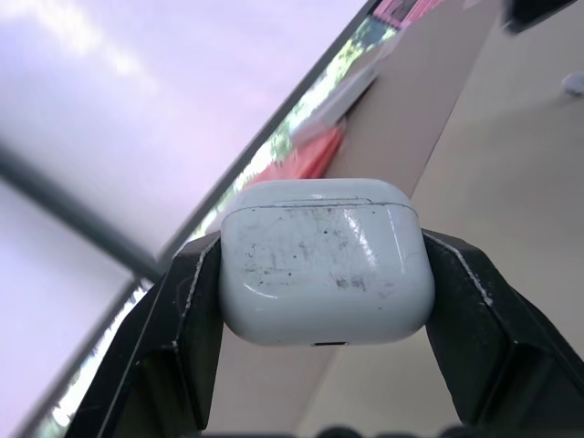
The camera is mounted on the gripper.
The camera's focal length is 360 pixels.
> is the scuffed case near (x=325, y=259) further away than 3.4 centimetres from cam
yes
> is the point at (x=91, y=195) further away than 30 centimetres from cam
yes
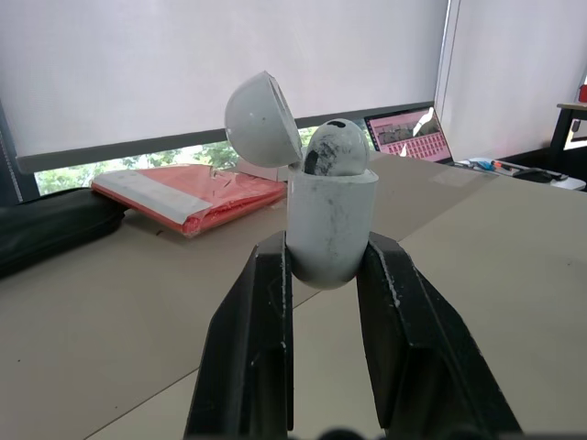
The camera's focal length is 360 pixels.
> is the point at (x=333, y=214) further away than 10 centimetres from cam
no
> is the point at (x=437, y=130) further away than 60 centimetres from cam
yes
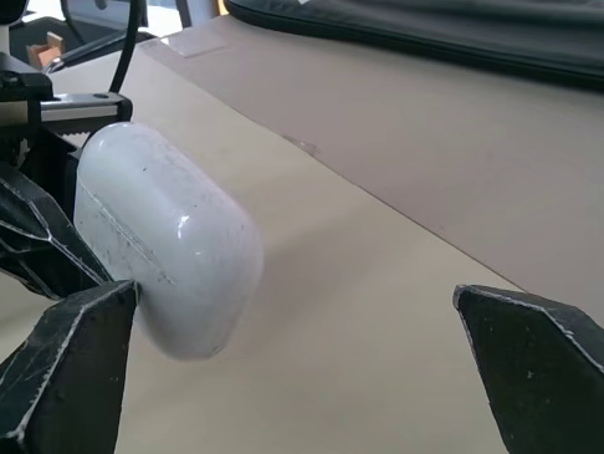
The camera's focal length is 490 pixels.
> is the point at (x=593, y=381) further away than 10 centimetres from cam
no
> is the case near (x=168, y=239) further away than 15 centimetres from cam
no
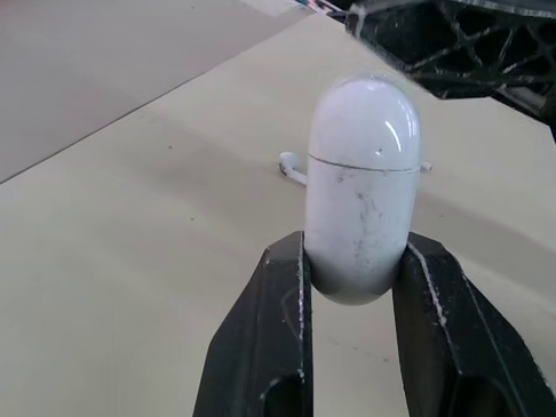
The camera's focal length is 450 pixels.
> is the small white earbud near (x=291, y=165) further away than 20 centimetres from cam
yes
> is the white earbud case near (x=362, y=189) further away than 4.4 centimetres from cam
yes
